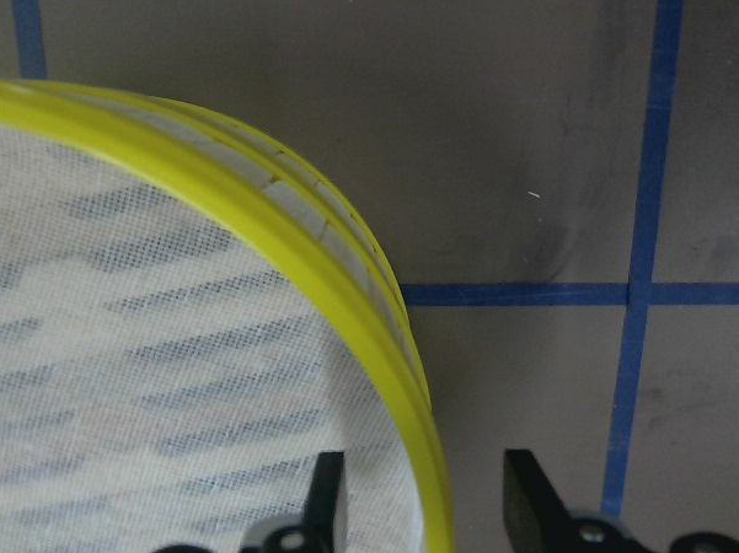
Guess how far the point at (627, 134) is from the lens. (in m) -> 0.220
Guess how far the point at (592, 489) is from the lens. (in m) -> 0.263
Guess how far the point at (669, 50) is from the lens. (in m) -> 0.212
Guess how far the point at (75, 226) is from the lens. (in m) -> 0.143
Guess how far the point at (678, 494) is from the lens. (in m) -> 0.263
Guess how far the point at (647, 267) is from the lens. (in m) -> 0.234
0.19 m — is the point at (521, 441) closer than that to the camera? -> No
